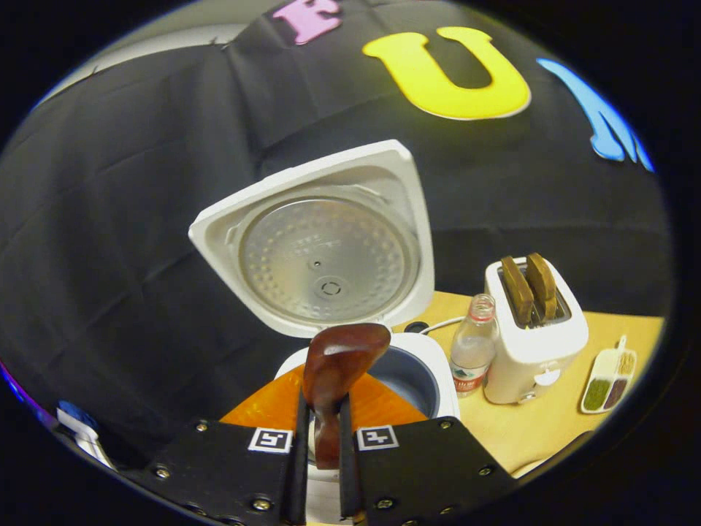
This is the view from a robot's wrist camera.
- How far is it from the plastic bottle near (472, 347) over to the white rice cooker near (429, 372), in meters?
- 0.059m
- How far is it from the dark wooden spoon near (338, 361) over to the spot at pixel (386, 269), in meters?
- 0.160m
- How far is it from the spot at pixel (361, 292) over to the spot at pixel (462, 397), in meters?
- 0.262m
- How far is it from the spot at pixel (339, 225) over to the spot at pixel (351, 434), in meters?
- 0.173m
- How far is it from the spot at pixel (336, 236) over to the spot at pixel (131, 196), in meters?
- 0.698m
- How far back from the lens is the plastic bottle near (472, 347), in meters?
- 0.220m
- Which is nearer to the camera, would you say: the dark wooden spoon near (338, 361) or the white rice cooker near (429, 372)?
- the dark wooden spoon
